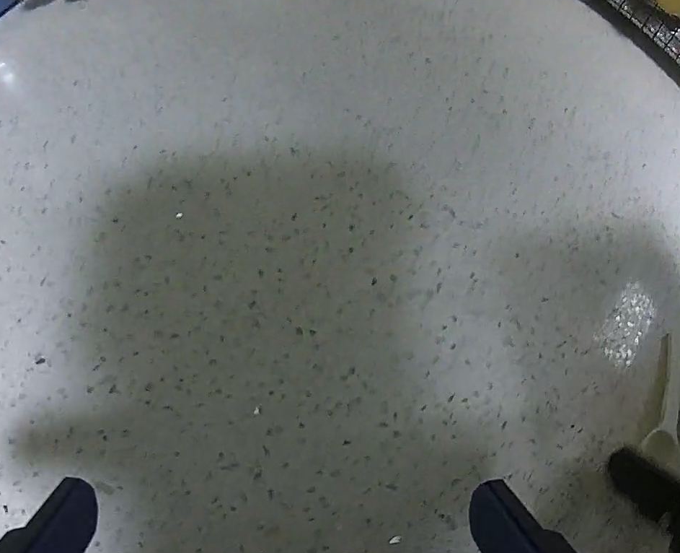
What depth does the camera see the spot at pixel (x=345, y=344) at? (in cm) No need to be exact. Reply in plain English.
The camera is 14 centimeters from the spot at pixel (x=345, y=344).
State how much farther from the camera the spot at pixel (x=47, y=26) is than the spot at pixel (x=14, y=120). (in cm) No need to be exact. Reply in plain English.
Looks like 4 centimeters.
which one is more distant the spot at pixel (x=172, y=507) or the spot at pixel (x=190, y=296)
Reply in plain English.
I'd go with the spot at pixel (x=190, y=296).
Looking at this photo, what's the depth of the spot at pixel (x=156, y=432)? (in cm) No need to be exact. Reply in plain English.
Around 12 centimeters.
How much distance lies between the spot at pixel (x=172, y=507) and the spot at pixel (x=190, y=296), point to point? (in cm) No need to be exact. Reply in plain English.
Around 7 centimeters, point to point.
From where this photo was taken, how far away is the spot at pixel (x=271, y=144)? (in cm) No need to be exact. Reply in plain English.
Estimated at 17 centimeters.
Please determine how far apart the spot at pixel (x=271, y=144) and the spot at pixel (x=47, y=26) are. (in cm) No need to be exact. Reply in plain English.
Looks like 19 centimeters.
